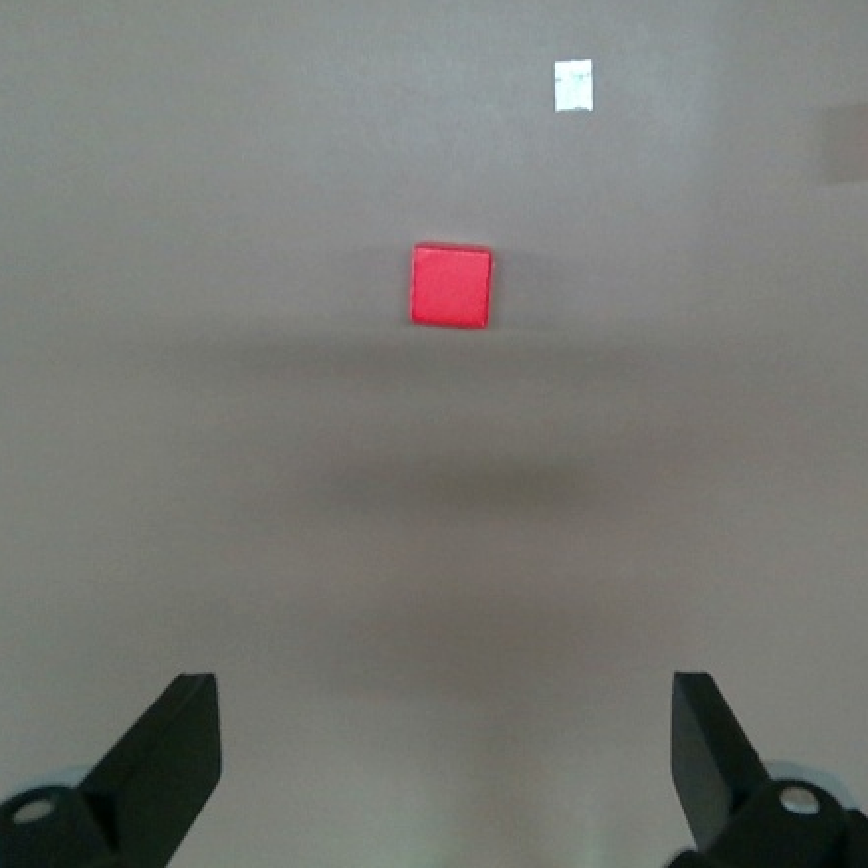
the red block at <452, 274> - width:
1.9 inches
